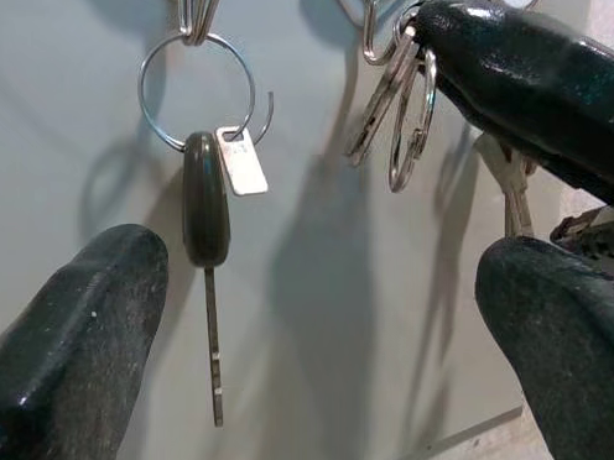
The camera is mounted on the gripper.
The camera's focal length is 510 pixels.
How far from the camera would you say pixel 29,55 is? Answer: 11.0 centimeters
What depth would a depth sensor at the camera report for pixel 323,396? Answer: 17.9 centimeters
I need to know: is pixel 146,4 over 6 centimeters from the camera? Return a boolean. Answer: true
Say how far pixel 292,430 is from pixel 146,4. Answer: 14.0 centimeters
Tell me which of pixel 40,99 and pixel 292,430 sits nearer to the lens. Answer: pixel 40,99
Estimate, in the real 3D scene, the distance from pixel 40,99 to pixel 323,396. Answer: 12.9 centimeters
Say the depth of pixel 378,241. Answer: 17.7 centimeters
